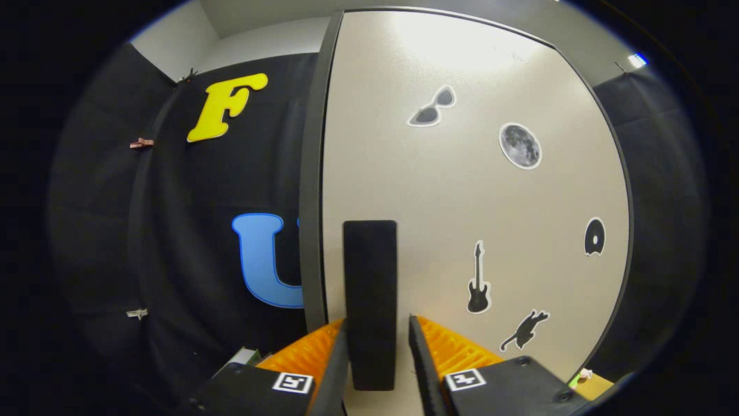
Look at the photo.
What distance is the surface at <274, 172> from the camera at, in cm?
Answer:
Roughly 55.2 centimeters
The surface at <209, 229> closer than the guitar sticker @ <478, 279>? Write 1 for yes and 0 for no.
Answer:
0
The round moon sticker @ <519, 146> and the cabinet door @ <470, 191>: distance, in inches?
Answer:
Roughly 2.9 inches
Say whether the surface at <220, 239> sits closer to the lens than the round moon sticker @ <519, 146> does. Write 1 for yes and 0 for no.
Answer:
0
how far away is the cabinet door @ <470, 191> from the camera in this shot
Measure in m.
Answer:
Roughly 0.159 meters
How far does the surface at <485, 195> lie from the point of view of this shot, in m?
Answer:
Roughly 0.158 meters
